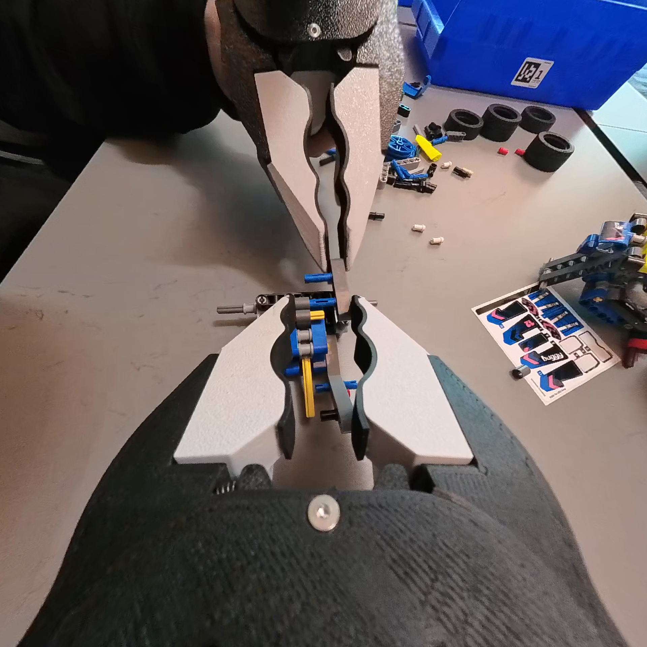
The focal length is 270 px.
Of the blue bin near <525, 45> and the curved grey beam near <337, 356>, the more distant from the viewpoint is the blue bin.
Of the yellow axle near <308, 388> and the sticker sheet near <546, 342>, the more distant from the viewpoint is the sticker sheet.
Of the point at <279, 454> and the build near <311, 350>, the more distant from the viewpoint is the build near <311, 350>.
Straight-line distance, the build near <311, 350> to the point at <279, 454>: 7 centimeters.
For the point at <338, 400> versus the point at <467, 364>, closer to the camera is the point at <338, 400>.
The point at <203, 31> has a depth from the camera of 18 centimeters.
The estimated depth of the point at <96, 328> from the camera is 17 centimeters.
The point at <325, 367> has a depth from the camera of 16 centimeters.
